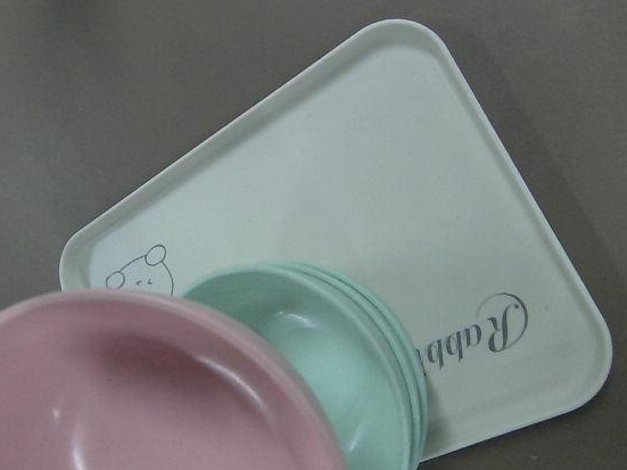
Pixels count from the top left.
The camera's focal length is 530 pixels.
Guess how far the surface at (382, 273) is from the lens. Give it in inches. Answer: 11.7
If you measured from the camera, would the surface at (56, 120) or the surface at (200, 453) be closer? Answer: surface at (200, 453)
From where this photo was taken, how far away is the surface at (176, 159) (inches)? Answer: 13.7
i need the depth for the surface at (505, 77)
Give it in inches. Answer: 10.6
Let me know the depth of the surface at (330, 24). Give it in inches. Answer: 11.9
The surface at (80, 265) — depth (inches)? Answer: 15.0
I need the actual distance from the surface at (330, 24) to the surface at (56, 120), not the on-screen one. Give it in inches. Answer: 8.7
